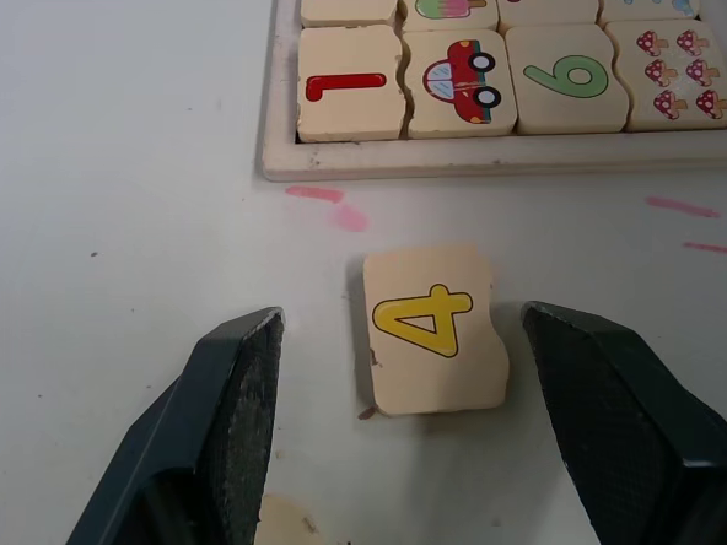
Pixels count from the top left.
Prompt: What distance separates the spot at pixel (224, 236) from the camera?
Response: Approximately 115 millimeters

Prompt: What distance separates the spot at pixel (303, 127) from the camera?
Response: Approximately 120 millimeters

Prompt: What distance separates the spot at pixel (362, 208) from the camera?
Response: Approximately 117 millimeters

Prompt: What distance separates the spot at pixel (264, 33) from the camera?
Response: Approximately 142 millimeters

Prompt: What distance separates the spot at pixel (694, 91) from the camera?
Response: Approximately 121 millimeters

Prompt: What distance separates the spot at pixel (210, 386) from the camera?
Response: Approximately 65 millimeters

